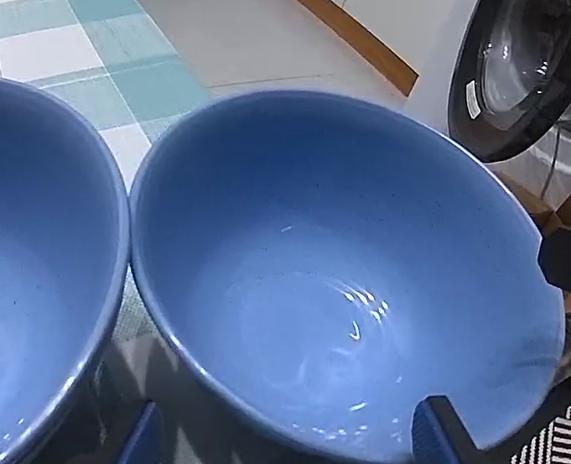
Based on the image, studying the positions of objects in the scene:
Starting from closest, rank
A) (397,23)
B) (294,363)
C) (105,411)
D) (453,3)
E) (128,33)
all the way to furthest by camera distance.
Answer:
1. (105,411)
2. (294,363)
3. (128,33)
4. (453,3)
5. (397,23)

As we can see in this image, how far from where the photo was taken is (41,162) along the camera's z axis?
179mm

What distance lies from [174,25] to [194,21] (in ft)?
0.22

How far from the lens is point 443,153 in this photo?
0.24 m

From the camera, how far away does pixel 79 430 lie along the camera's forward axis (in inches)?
7.43

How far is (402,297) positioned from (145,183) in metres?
0.14

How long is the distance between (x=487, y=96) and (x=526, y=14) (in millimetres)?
203

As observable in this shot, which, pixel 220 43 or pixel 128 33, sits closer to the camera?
pixel 128 33

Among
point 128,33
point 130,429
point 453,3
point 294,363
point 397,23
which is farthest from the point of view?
point 397,23

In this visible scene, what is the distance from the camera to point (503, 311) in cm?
20.6

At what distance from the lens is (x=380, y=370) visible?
0.746 ft

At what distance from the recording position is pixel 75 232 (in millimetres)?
173

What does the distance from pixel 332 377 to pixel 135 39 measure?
0.32 metres

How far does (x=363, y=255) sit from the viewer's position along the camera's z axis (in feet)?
0.84

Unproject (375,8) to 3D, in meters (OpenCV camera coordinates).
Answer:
(0.245, -0.620, 1.318)

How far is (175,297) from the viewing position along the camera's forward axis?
0.19 meters

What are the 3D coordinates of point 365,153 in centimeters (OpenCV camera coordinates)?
(3.9, -3.9, 24.9)

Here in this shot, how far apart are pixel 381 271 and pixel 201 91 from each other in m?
0.20

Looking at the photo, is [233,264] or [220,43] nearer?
[233,264]

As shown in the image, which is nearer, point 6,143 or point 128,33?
point 6,143

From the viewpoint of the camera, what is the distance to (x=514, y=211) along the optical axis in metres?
0.22

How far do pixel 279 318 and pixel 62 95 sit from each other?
0.726 feet

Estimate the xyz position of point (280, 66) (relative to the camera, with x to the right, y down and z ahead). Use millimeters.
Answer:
(-13, -429, 1289)
